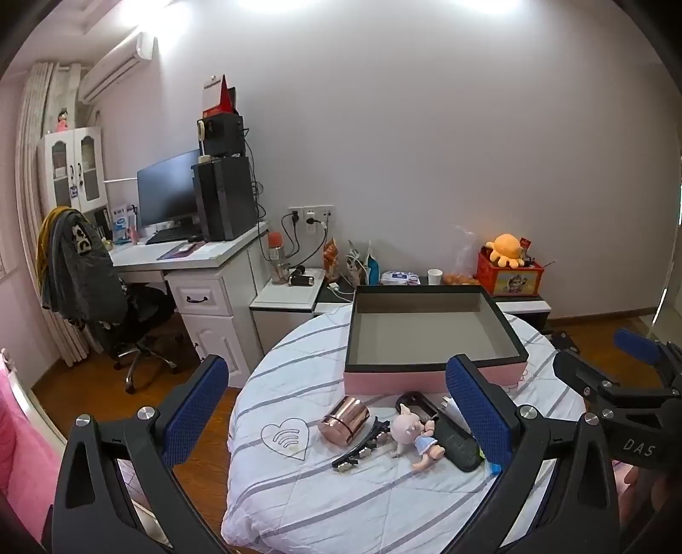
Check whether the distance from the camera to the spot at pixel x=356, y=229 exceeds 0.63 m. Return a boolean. True
